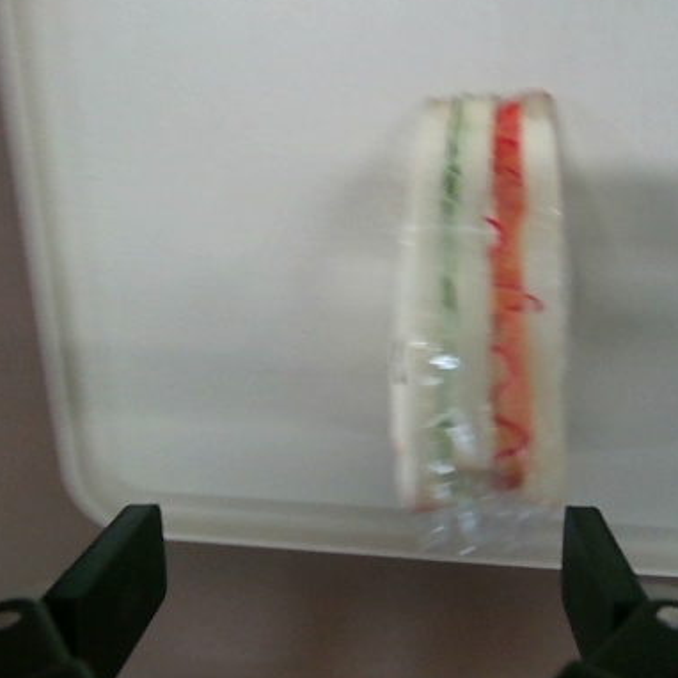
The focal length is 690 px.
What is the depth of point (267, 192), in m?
0.273
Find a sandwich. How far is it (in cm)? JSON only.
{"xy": [480, 322], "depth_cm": 19.2}
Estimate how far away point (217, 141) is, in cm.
26.7
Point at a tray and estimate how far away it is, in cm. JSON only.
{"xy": [165, 126], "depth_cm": 26.6}
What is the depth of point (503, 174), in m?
0.212
